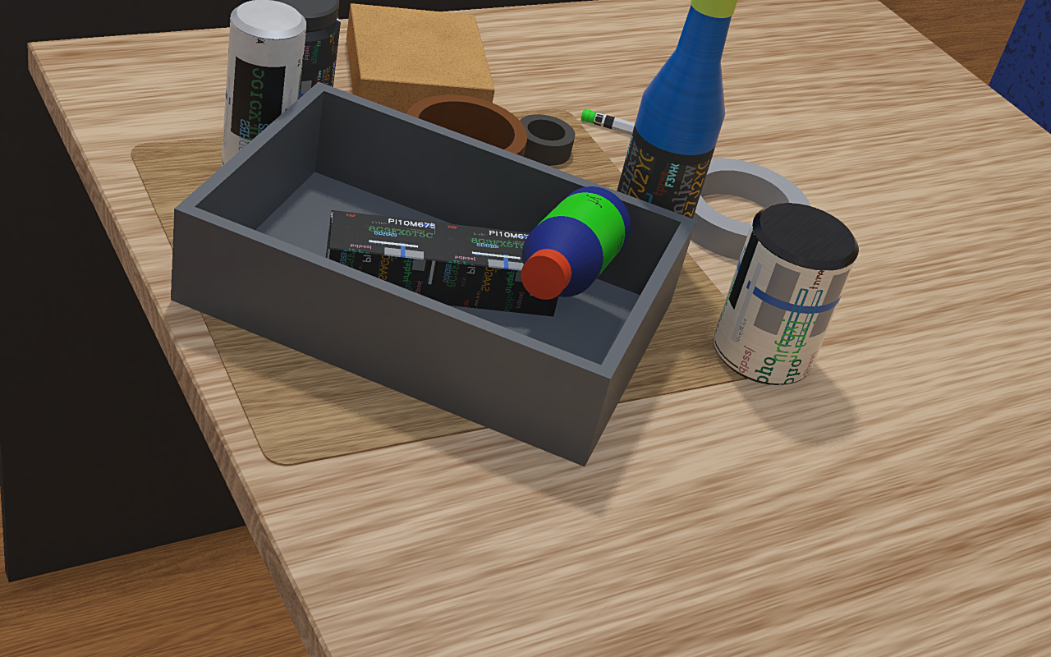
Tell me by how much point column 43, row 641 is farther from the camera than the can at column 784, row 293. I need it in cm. About 78.7 cm.
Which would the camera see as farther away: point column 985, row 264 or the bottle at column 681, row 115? Point column 985, row 264.
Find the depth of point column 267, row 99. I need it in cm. About 103.4 cm.
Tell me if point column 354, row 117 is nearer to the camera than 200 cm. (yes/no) Yes.
